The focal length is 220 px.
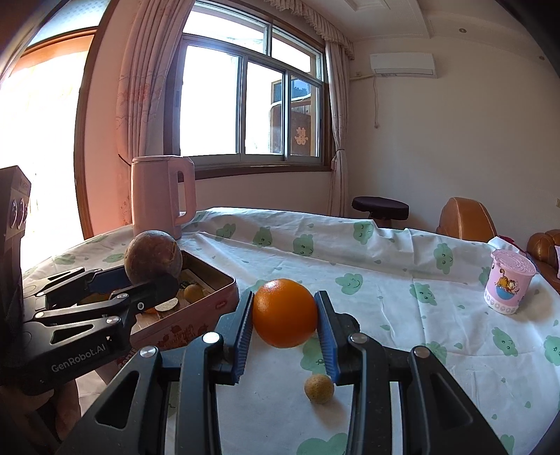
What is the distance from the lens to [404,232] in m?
0.398

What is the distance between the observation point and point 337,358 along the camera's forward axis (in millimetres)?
68

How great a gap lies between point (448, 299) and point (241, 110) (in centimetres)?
166.6

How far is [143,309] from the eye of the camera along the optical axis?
0.372 feet

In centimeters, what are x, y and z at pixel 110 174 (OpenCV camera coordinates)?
(-89.2, -34.6, 80.8)

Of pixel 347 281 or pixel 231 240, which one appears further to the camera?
pixel 231 240

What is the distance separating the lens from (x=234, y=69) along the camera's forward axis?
1248 millimetres

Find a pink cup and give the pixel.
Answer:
(509,285)

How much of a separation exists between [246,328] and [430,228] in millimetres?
2540

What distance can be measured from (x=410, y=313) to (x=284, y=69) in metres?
2.146

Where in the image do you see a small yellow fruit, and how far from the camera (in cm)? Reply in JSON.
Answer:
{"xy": [318, 389], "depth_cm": 14.2}

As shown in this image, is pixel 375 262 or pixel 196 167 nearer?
pixel 375 262

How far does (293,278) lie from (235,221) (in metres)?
0.236

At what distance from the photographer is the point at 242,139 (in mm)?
1472

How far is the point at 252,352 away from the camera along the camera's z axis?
201 millimetres

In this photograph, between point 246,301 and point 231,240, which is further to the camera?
point 231,240

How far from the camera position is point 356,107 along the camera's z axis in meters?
2.159

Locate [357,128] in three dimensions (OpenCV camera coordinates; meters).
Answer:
(0.910, -1.370, 2.248)

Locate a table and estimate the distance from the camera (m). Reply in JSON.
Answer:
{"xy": [350, 252], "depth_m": 0.393}

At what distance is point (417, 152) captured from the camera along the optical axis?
187.2cm
